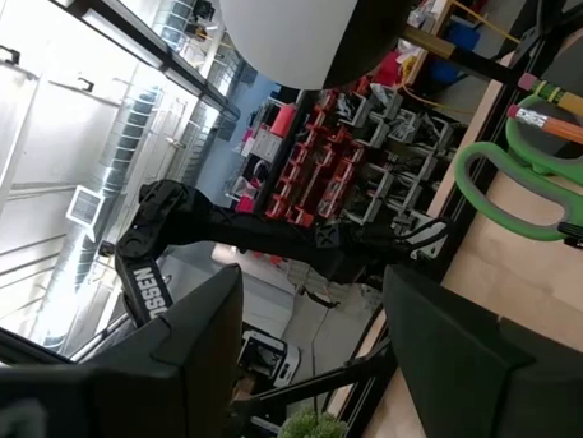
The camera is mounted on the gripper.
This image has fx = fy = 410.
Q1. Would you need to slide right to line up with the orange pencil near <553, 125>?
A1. yes

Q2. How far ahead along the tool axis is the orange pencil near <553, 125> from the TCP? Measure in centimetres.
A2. 11.3 centimetres

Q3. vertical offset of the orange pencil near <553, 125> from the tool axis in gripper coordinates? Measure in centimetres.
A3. up by 2.3 centimetres

